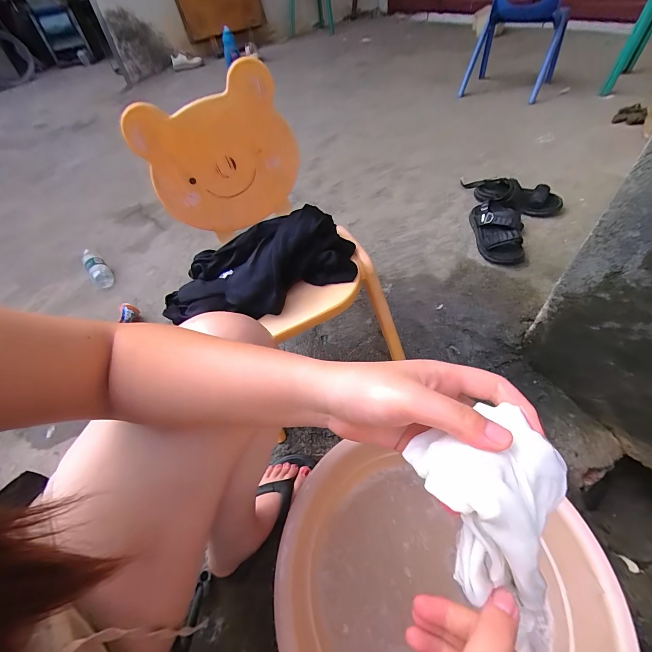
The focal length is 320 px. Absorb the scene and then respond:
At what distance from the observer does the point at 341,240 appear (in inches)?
22.39

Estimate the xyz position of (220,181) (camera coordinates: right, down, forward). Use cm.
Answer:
(-19.2, -26.3, 58.3)

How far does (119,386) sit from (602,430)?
83.1cm

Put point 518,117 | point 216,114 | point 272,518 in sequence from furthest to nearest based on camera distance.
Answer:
point 518,117 > point 272,518 > point 216,114

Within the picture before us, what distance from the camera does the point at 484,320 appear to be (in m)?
0.77

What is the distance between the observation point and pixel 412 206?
100.6 cm

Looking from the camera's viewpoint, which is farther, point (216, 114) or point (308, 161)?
point (308, 161)

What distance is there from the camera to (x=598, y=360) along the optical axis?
0.59m

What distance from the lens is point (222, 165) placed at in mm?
579

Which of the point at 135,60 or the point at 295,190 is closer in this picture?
the point at 295,190

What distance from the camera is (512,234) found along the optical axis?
0.79m

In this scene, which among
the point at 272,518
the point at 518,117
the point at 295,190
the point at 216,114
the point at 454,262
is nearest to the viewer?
the point at 216,114

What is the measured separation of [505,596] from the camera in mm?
201

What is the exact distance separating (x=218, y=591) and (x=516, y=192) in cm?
110.7

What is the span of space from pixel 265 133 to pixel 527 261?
0.67 m

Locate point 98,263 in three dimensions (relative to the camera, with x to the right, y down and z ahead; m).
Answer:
(-0.728, -0.199, 1.022)

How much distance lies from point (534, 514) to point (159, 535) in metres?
0.34

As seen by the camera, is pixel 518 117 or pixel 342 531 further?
pixel 518 117

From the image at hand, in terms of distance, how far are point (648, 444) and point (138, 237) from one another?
1.53 meters

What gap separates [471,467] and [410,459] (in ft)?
0.13

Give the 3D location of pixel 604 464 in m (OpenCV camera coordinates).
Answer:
(0.537, 0.267, 0.617)

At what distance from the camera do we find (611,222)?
0.47 m

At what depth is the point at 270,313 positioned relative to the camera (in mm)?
541
